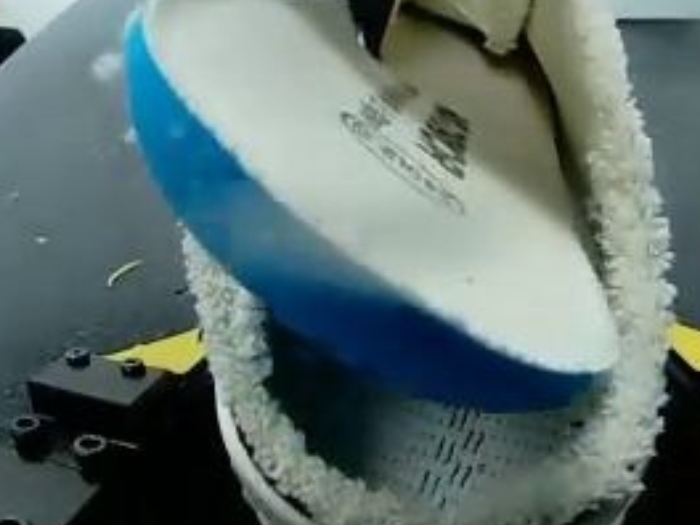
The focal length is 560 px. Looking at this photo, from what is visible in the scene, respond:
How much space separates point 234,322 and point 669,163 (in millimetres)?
166

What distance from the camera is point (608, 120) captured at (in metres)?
0.08

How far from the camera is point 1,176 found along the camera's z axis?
0.639 feet

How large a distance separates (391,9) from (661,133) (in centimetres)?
13.7

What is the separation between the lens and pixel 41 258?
0.16 meters

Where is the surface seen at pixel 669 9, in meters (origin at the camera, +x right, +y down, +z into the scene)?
(0.195, -0.149, 0.276)

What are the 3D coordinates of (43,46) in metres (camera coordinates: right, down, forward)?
(-0.208, -0.126, 0.311)

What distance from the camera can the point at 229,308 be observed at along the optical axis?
0.07 m

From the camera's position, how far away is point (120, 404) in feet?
0.25

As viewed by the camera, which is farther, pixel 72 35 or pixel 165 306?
pixel 72 35

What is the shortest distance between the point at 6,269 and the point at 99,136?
0.08m

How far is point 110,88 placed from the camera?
247 mm

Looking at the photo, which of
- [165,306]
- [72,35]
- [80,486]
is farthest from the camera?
[72,35]

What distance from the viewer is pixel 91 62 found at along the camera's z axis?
0.28 m

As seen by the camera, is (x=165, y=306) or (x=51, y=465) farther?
(x=165, y=306)

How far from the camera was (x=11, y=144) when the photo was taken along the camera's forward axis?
0.21 m

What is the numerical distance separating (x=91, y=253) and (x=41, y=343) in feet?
0.12

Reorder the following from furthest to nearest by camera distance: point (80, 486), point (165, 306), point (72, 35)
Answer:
1. point (72, 35)
2. point (165, 306)
3. point (80, 486)

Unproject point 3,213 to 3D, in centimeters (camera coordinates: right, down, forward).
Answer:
(-12.7, -1.0, 17.7)

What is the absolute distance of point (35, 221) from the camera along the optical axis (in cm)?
17.2

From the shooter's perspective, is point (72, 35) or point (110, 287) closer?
point (110, 287)

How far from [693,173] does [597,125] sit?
0.12 meters
